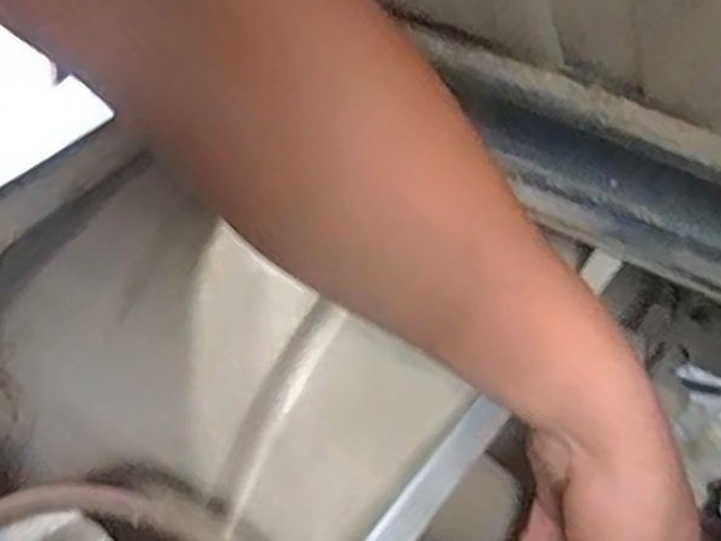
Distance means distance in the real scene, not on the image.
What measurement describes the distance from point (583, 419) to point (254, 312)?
19.5 centimetres

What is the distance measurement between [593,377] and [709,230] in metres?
0.131

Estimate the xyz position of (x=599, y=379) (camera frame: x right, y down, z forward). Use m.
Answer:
(0.093, 0.042, 0.315)

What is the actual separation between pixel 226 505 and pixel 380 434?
8.9 cm

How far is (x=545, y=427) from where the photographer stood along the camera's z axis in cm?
34.6

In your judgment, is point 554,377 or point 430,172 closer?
point 430,172

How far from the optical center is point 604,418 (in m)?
0.320

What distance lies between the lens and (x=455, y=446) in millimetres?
340

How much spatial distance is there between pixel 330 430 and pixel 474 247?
0.166 metres

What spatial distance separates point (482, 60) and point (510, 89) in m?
0.019

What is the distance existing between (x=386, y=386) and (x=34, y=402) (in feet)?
0.702

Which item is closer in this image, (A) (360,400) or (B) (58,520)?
(B) (58,520)

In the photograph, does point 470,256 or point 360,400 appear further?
point 360,400

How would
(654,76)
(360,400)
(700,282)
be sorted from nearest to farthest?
(654,76)
(700,282)
(360,400)

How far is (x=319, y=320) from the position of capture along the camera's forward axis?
437 mm

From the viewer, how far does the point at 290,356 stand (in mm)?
437

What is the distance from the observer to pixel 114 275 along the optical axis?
0.493 meters

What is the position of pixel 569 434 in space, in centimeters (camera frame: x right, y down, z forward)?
(8.7, 6.8, 33.7)

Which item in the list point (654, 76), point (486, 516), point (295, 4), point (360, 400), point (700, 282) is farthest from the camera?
point (486, 516)

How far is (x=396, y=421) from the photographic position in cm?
41.3

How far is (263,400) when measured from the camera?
1.435 ft

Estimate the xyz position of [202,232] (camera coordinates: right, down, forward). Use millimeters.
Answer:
(-89, -21, 472)

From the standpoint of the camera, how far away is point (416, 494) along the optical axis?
0.326 m
